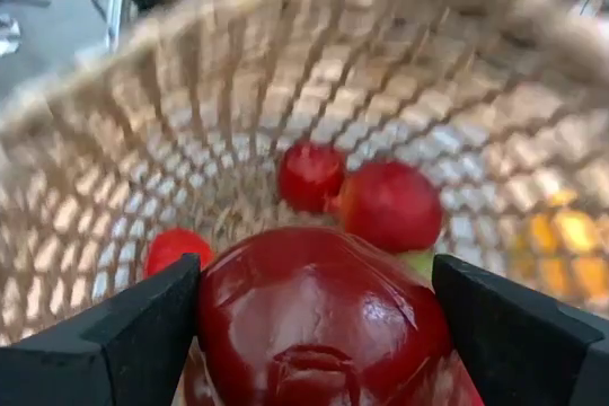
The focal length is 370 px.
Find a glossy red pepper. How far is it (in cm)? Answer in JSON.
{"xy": [325, 332], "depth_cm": 7.9}
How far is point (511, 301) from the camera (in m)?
0.075
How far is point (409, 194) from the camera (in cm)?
25.9
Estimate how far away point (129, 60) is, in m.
0.124
